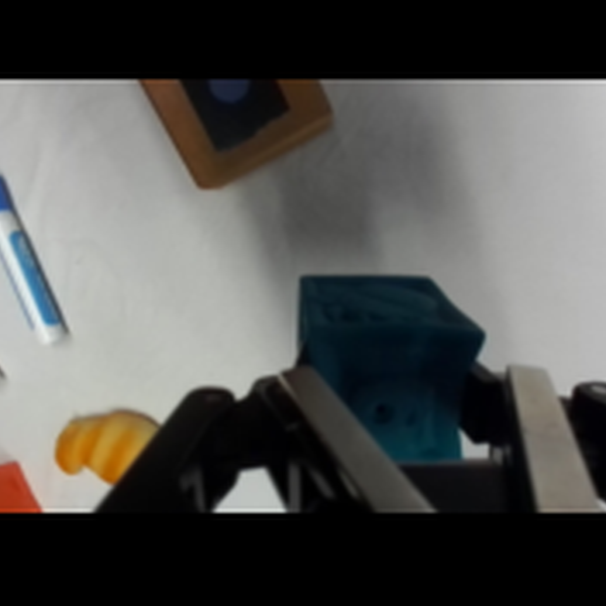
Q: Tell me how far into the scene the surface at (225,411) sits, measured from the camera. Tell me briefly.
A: Close to 4.1 inches.
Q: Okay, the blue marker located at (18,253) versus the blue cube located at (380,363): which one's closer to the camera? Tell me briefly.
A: The blue cube, I think.
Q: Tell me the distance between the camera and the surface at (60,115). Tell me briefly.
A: Approximately 10.6 inches.
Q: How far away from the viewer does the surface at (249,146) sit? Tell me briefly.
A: Approximately 9.4 inches.
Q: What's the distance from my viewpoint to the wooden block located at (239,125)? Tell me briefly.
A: About 9.3 inches.
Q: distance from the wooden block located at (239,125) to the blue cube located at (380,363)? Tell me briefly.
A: It comes to 6.7 inches.
